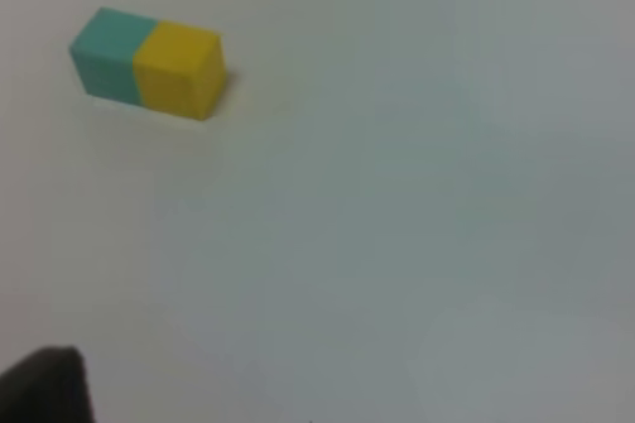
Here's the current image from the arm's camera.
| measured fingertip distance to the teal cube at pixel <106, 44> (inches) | 15 |
